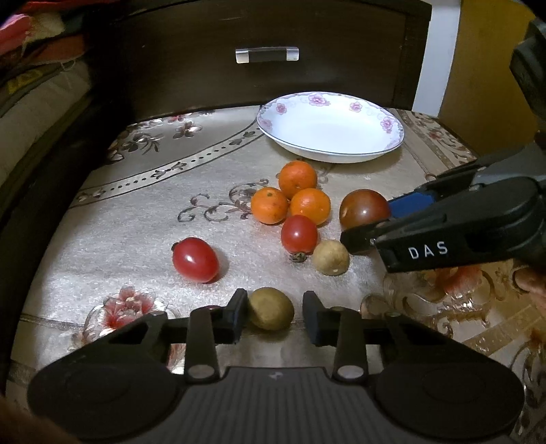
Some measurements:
<question>would the red cherry tomato be more than 0.05 m across
Yes or no?</question>
<answer>no</answer>
<question>Tell me which of the empty white flowered plate and the tan longan is more distant from the lens. Reply in plain English.</question>
<answer>That's the empty white flowered plate.</answer>
<question>Which is the far one, the handle or the red cherry tomato? Reply in plain English.</question>
<answer>That's the handle.</answer>
<question>I'd like to know the distance between the red cherry tomato located at column 298, row 234 and the empty white flowered plate located at column 389, row 124. Reply in plain English.</question>
<answer>About 0.221 m, straight-line.</answer>
